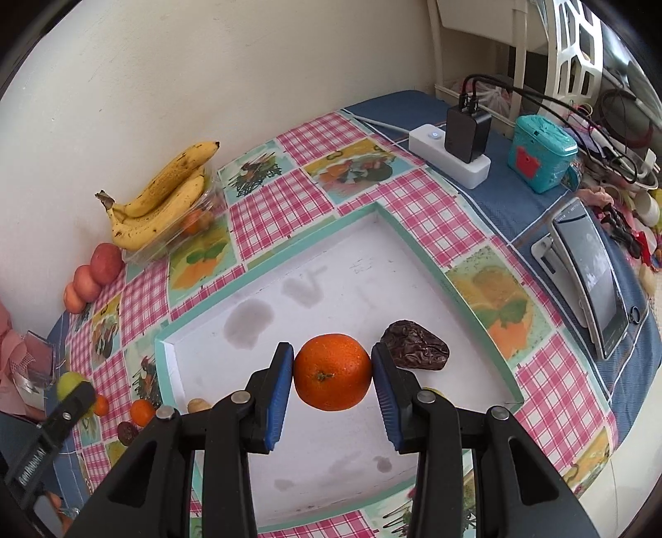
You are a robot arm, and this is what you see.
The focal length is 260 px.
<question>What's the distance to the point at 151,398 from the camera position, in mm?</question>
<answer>I'd estimate 240 mm.</answer>
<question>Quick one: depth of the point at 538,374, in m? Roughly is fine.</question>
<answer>Looks like 0.16 m.</answer>
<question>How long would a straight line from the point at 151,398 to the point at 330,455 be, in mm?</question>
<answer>~235 mm</answer>
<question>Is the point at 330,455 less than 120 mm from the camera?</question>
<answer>no</answer>
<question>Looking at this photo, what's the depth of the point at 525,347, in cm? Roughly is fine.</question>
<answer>I'd say 18 cm.</answer>
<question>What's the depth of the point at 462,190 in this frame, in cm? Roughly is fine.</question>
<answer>The depth is 26 cm.</answer>
